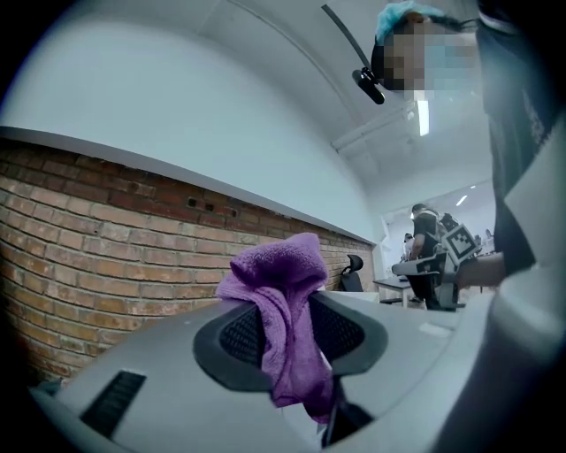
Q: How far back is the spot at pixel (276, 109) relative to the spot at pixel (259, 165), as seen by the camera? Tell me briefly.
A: by 11.4 in
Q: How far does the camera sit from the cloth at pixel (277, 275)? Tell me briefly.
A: About 3.8 in from the camera.
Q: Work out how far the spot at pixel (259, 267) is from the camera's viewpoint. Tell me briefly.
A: Somewhere near 3.7 in.
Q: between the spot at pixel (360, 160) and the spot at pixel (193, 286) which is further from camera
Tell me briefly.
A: The spot at pixel (360, 160) is deeper.
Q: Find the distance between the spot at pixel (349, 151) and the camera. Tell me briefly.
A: 86.7 in from the camera.
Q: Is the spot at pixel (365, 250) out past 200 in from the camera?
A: no
